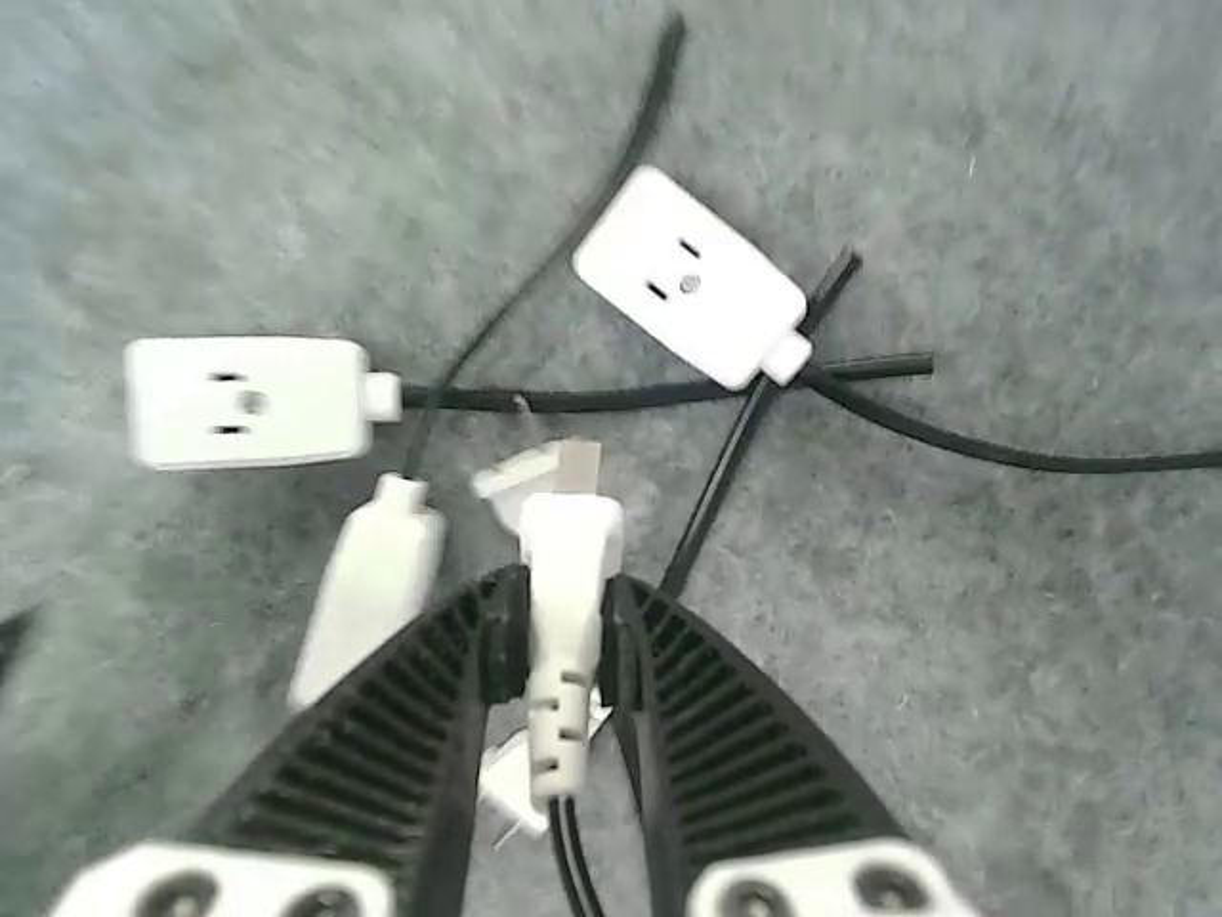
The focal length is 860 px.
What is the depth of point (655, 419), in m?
0.22
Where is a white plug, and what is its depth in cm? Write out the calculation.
Position in the image: (214, 402)
Opposite edges: (261, 338), (264, 466)
Size in the image = √((264 - 261)² + (466 - 338)²) = 128 px
Real size ≈ 2.9 cm
Depth = focal length · real size / size in the image = 860 · 2.9 / 128 = 19.5 cm
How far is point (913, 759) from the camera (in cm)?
23.4
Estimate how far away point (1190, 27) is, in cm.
21.6
